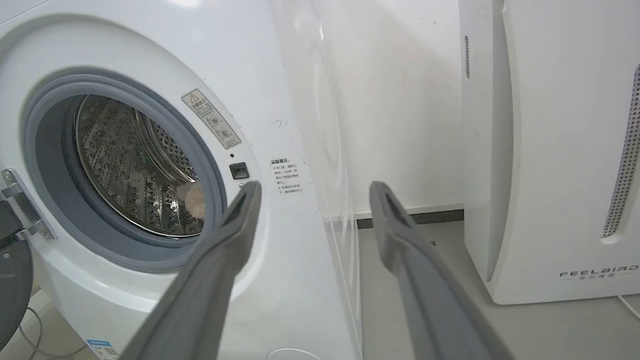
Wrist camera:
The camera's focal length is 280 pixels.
Please verify whether the lens is less than 100 cm from point [435, 128]. Reply YES or NO.

YES

How far back from the lens is point [526, 336]? (Unit: centimeters)

55.4

depth of point [594, 217]
(Unit: centimeters)

47.2

Point [85, 326] vs point [72, 216]: is the first one farther from the camera? Reply YES or NO.

YES

What's the distance from my viewpoint to point [115, 289]? (Unit: centimeters)

50.5

Point [344, 233] — depth? (Unit: centimeters)

55.0

